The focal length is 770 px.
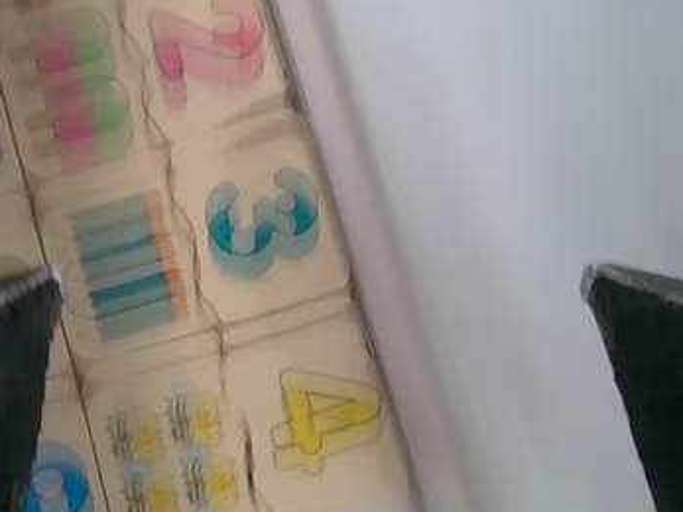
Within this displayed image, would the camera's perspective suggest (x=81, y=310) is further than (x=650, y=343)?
Yes

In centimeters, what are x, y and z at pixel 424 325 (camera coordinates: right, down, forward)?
(1.6, 1.4, 15.4)

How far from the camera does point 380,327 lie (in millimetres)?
151

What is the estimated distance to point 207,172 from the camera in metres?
0.150

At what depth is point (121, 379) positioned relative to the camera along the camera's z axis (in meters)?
0.144

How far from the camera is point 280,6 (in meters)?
0.156

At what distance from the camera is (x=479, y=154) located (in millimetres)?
160

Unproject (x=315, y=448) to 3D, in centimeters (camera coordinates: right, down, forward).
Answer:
(-0.5, 3.6, 14.6)

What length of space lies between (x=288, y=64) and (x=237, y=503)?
8.6 cm

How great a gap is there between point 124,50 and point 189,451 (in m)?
0.080

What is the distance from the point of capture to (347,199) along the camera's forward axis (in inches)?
6.00

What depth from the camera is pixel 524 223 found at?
15.9cm

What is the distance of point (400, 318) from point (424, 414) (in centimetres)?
1.9

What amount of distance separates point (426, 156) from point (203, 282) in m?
0.051

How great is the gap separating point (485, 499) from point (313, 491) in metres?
0.033

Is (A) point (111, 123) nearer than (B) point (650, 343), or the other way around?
(B) point (650, 343)

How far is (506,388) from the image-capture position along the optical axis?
15.5cm

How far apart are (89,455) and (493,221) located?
91 mm

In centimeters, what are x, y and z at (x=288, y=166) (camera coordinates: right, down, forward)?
(-1.1, -1.7, 15.1)

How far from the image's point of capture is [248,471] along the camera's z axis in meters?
0.145

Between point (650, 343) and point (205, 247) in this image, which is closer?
point (650, 343)
